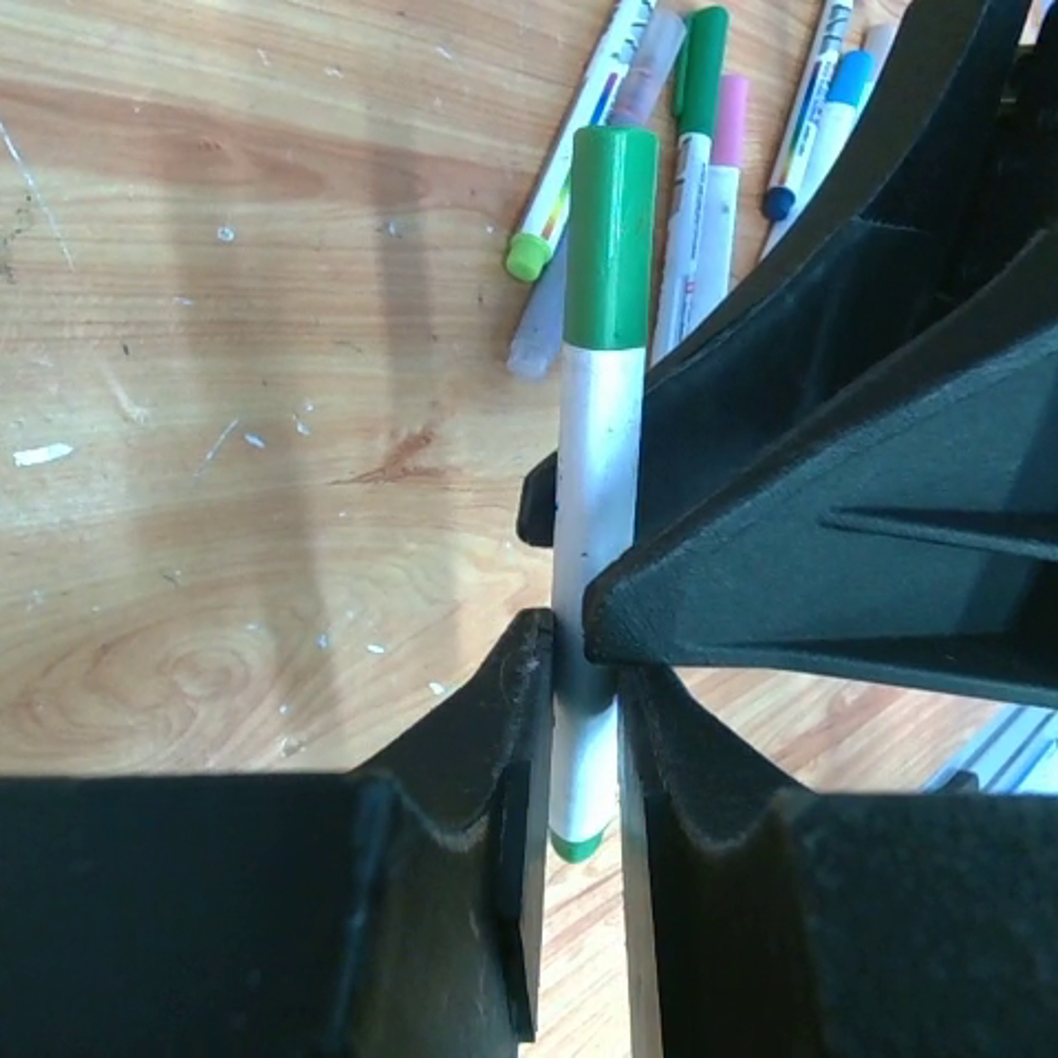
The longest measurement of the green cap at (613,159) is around 2.9 cm.
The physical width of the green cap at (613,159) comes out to 1.2 cm.
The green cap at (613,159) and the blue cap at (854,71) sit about 27.0 cm from each other.
